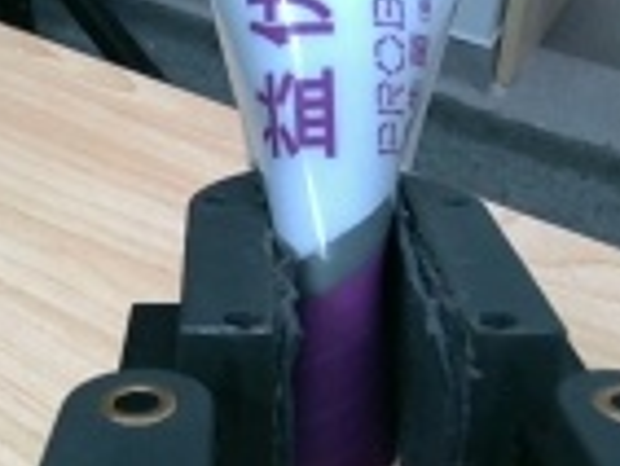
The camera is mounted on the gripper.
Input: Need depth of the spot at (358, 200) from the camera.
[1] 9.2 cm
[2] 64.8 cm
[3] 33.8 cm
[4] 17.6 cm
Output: 1
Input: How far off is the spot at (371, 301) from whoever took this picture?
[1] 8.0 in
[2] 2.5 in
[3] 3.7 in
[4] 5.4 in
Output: 3
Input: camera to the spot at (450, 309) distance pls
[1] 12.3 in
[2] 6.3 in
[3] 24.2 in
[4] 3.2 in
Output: 4
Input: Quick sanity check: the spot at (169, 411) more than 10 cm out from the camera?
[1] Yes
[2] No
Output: 2
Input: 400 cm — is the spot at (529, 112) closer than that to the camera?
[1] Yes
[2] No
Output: 1
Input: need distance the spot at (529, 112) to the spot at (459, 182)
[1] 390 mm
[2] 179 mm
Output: 2
